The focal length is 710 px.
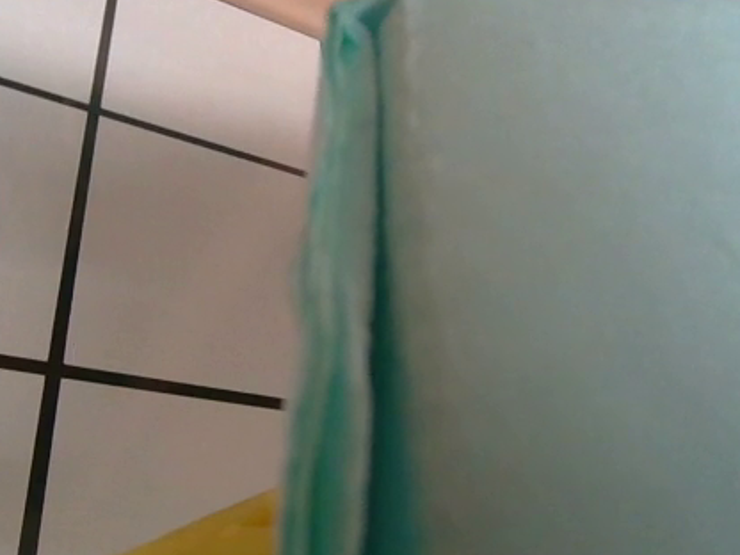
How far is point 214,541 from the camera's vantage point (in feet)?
0.24

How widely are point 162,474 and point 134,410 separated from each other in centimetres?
1.8

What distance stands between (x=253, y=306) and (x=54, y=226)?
0.06 meters

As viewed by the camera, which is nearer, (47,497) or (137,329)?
(47,497)

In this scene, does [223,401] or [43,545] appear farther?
[223,401]

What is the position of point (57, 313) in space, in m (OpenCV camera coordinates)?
(-0.083, 0.010, 0.182)

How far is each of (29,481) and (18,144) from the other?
0.345 ft

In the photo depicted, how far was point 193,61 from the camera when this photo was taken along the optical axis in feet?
0.91

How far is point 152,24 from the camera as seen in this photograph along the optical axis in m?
0.28

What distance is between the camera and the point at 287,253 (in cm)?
24.1

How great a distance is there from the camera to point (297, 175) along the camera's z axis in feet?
0.88

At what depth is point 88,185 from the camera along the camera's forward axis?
0.695ft

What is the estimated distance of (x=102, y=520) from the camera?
0.16m

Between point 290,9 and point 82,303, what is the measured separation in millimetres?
220

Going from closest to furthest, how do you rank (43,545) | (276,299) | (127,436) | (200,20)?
1. (43,545)
2. (127,436)
3. (276,299)
4. (200,20)

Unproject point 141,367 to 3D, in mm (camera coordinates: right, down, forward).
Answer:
(-62, 24, 186)

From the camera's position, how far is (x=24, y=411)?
163 mm

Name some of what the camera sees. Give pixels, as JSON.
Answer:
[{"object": "card wall", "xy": [614, 365]}]
